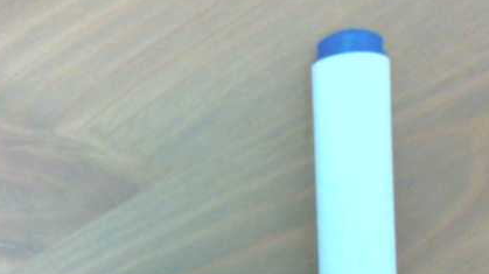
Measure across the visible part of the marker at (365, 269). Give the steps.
Physical size ≈ 1.4 cm
Opposite edges: (318, 271), (395, 268)
Apparent size = √((395 - 318)² + (271 - 268)²) = 77 px
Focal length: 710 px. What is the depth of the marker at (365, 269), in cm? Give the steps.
Depth = focal length · physical size / apparent size = 710 · 1.4 / 77 = 12.9 cm
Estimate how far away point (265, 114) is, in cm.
15.0
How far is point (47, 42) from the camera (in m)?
0.15
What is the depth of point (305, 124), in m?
0.15
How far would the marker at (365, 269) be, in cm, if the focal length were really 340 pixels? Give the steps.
Depth = focal length · physical size / apparent size = 340 · 1.4 / 77 = 6.2 cm
